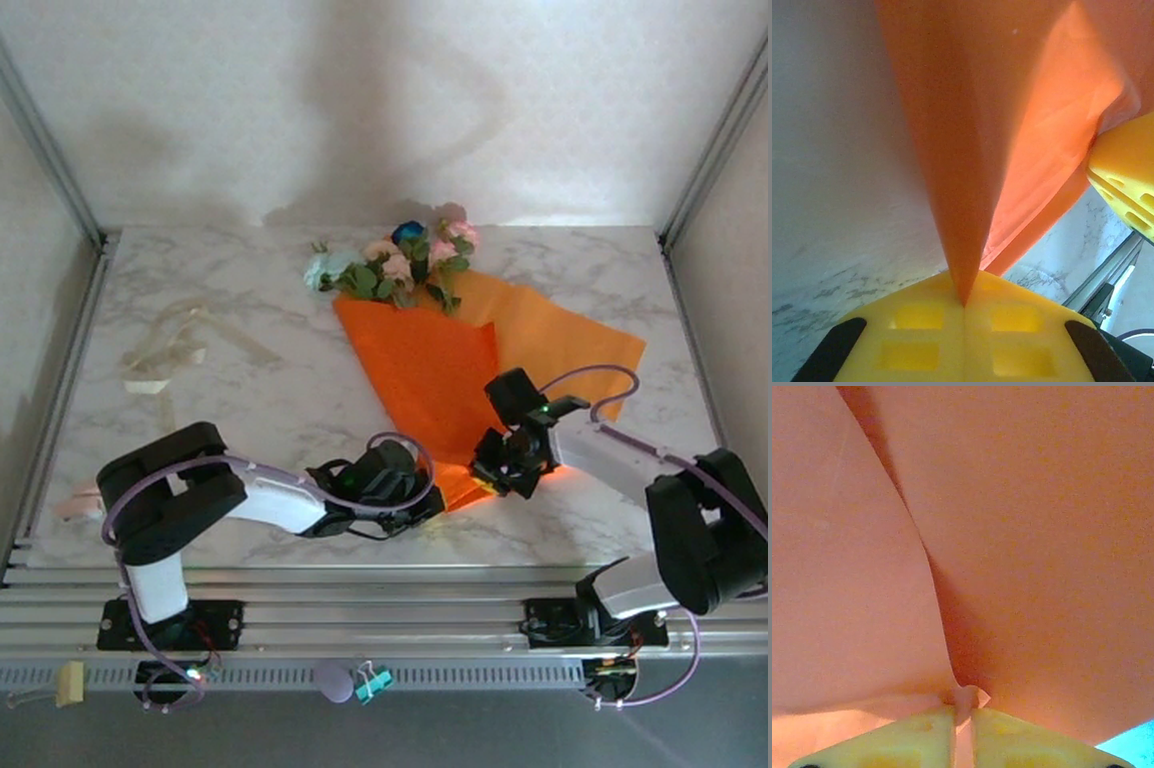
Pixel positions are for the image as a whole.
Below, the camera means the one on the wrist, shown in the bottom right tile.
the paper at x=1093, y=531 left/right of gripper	right
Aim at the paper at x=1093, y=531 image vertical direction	up
